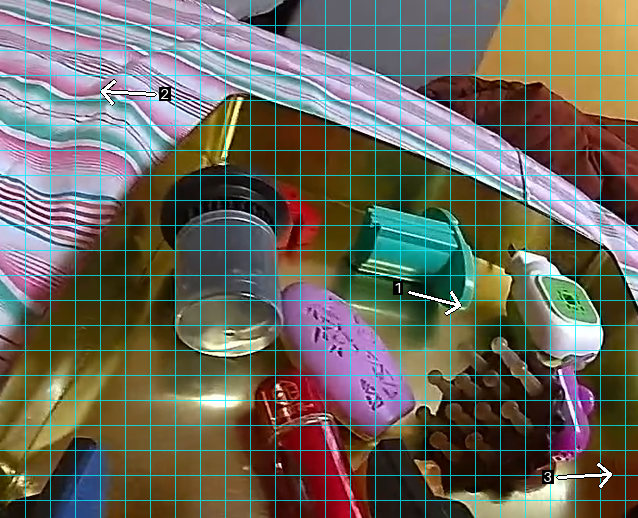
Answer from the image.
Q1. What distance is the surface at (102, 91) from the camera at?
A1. About 354 millimetres from the camera.

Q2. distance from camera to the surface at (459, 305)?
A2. Maybe 281 millimetres.

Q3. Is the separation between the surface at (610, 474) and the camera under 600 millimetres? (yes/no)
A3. Yes.

